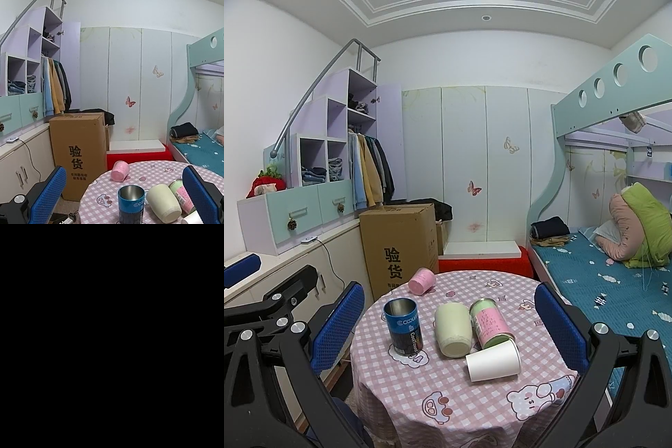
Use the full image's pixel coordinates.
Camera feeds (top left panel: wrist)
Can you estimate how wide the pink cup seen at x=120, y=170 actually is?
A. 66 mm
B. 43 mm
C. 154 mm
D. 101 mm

A

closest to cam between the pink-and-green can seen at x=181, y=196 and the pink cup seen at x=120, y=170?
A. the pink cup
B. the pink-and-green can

B

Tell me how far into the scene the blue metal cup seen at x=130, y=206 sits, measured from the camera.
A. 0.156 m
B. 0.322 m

B

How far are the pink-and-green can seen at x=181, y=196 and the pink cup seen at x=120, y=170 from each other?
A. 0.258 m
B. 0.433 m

A

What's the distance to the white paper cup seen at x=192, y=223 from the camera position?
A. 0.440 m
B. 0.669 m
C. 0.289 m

C

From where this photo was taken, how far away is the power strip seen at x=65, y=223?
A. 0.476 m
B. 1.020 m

B

